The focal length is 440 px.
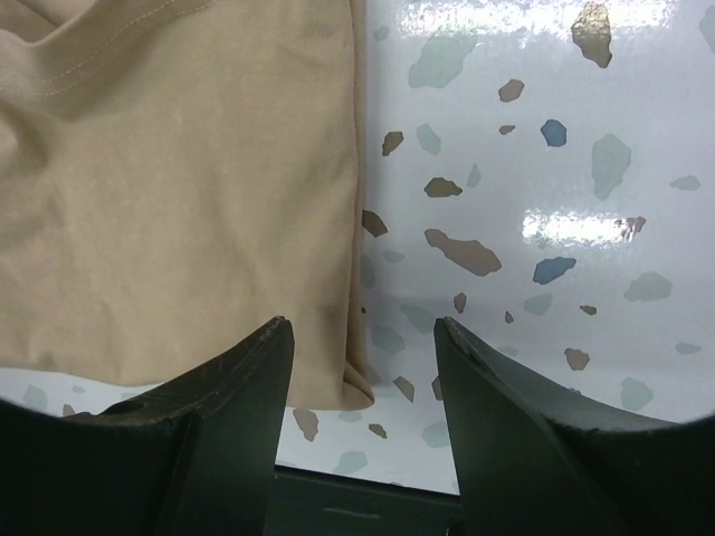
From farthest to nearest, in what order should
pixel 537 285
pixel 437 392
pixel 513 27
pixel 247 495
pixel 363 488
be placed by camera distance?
pixel 363 488 > pixel 437 392 > pixel 537 285 > pixel 513 27 > pixel 247 495

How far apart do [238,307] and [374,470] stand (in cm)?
10.6

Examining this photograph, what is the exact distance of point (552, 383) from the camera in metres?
0.09

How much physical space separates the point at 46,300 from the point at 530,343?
223mm

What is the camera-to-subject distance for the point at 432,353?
0.19 metres

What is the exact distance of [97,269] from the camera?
0.20 metres

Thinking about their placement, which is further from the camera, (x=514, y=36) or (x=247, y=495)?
(x=514, y=36)

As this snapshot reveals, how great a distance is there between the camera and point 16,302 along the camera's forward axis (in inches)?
8.22

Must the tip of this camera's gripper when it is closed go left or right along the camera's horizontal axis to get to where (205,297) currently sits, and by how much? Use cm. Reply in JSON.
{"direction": "left", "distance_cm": 7.0}

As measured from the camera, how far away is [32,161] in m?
0.18

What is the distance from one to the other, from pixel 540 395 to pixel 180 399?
66 millimetres

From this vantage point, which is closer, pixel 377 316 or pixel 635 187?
pixel 635 187

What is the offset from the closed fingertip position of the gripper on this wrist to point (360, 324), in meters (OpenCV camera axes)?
(-0.001, 0.003, 0.040)

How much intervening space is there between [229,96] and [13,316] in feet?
0.52

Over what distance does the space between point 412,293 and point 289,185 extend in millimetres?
65

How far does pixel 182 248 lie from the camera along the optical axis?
18.7 centimetres

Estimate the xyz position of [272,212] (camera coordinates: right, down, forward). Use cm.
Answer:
(-3.6, -2.4, 16.9)

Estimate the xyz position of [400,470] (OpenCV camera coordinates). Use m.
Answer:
(0.017, 0.096, 0.214)

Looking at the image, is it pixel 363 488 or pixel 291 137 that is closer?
pixel 291 137

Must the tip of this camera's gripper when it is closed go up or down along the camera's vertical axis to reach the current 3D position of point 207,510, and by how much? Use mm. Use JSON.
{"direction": "down", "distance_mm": 21}

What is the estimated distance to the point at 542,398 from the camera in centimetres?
8.1

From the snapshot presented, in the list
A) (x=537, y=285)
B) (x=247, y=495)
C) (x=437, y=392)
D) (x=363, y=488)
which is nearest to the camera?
(x=247, y=495)

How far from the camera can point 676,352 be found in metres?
0.17

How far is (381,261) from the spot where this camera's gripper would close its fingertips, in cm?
3.8

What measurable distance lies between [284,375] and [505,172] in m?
0.10

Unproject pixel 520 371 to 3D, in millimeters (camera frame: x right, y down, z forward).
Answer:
(34, 21, 96)

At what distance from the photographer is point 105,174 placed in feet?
0.61
